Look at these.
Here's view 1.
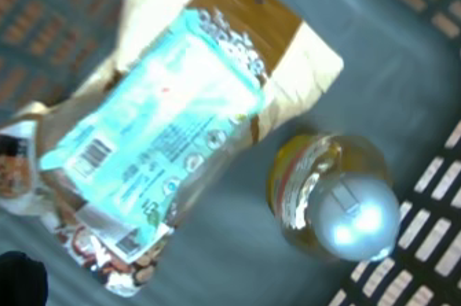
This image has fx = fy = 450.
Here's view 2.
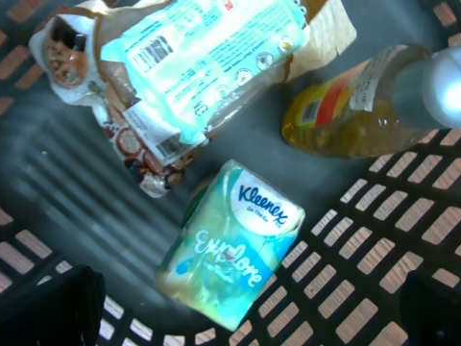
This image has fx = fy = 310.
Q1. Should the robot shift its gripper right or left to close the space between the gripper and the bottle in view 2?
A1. Right.

